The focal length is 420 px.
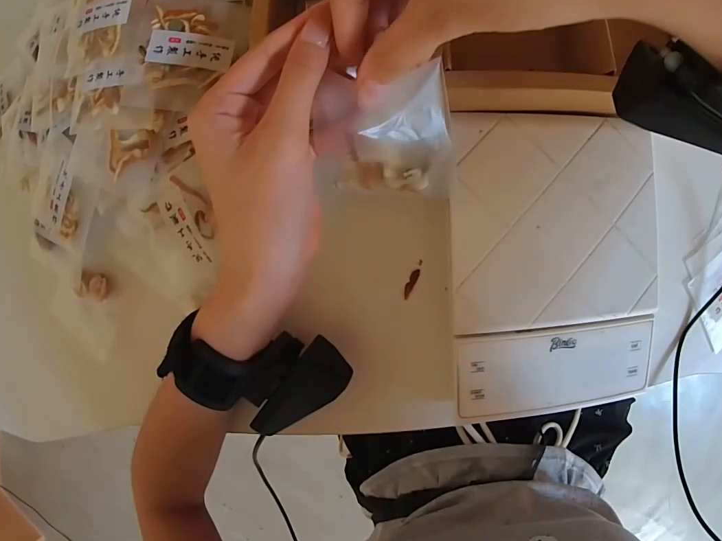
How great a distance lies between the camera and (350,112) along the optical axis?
0.179 m

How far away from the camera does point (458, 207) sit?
21.6 centimetres

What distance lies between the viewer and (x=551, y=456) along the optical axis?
35.8 centimetres

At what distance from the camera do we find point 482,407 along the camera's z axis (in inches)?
9.20

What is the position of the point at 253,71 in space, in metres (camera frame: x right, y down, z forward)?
(-0.047, -0.080, 0.157)

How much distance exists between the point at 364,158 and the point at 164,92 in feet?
0.398

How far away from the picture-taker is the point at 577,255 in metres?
0.214

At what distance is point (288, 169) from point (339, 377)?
116mm

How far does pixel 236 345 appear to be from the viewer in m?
0.186

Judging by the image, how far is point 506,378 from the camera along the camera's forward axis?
0.229 m

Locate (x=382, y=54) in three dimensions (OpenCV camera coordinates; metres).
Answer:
(0.006, -0.077, 0.138)

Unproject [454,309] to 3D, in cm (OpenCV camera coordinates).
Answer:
(5.0, 2.1, 22.3)

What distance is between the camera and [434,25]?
4.51 inches

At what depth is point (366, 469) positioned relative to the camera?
1.407ft
